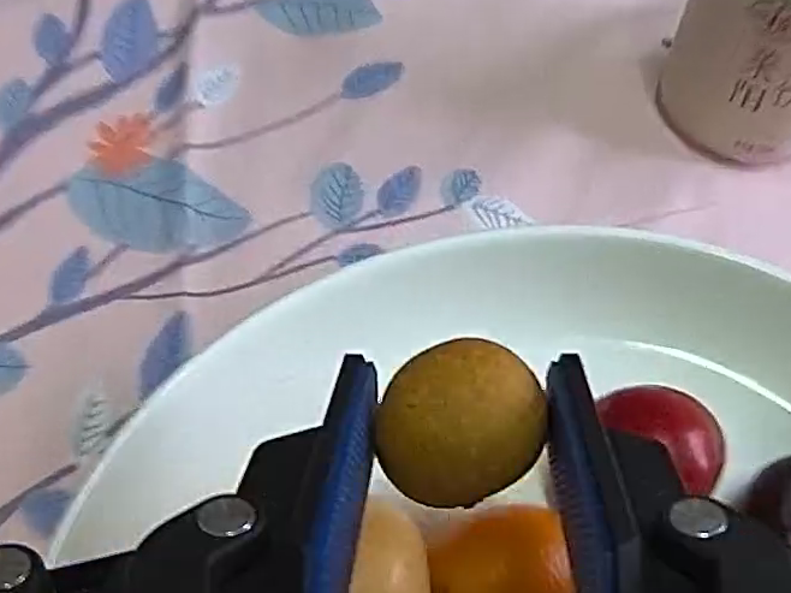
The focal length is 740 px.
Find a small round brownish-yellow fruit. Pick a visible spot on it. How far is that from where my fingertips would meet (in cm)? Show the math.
Where the fingertips would meet: at (456, 389), depth ≈ 13.1 cm
Small round brownish-yellow fruit: at (461, 422), depth ≈ 10.9 cm
Ahead = object depth − fingertip depth = 10.9 − 13.1 = -2.2 cm
Right of the fingertips ≈ 0.1 cm
Down from the fingertips ≈ 0.0 cm
Distance = √(ahead² + right² + down²) = √((-2.2)² + 0.1² + 0.0²) = 2.2 cm
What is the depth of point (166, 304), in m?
0.21
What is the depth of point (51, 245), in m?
0.21
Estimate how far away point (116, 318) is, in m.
0.20
